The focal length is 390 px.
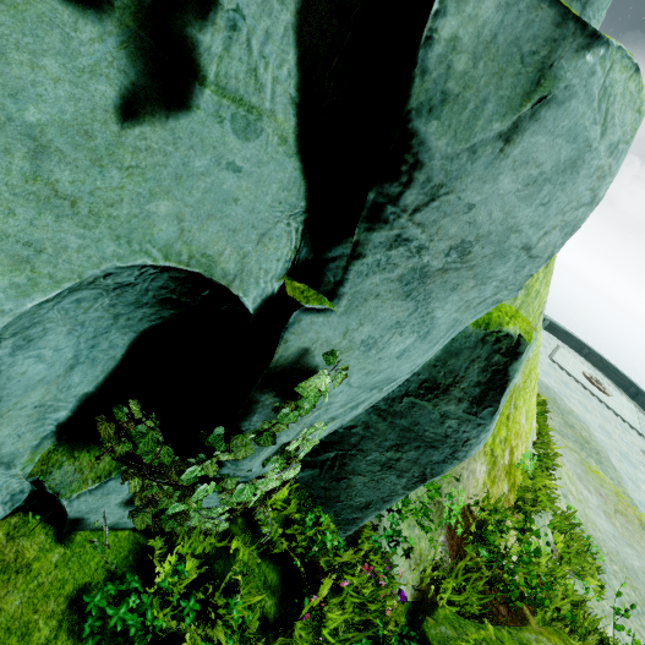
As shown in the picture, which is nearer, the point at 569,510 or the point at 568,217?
the point at 568,217

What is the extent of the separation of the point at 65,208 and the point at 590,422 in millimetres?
21207

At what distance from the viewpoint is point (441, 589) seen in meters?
4.77

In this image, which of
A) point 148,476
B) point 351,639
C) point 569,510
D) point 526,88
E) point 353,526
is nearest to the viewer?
point 526,88

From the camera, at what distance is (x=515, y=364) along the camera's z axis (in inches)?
134

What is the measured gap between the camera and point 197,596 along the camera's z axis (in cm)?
305

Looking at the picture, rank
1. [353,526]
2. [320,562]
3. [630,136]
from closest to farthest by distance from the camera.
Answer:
[630,136] → [320,562] → [353,526]

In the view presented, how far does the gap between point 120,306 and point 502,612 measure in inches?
228

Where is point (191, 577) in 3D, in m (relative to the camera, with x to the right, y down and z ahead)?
(-0.99, 1.93, 3.05)

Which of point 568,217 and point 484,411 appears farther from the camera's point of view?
point 484,411

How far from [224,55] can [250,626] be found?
375 centimetres

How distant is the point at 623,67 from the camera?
1.99 m

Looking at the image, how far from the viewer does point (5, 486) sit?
2.54 metres

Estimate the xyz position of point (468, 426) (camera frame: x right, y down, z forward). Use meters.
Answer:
(1.34, 0.95, 3.66)

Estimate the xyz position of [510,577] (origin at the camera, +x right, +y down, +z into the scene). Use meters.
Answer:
(2.55, 3.42, 5.47)

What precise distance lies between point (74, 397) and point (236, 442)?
111 cm

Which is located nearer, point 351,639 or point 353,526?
point 351,639

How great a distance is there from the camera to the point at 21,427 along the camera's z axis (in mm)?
2408

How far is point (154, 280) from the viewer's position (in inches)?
77.8

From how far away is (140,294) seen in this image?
2063mm

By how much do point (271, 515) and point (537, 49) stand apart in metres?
3.83

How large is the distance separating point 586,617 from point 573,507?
12.2 ft

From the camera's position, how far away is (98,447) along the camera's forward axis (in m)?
2.78
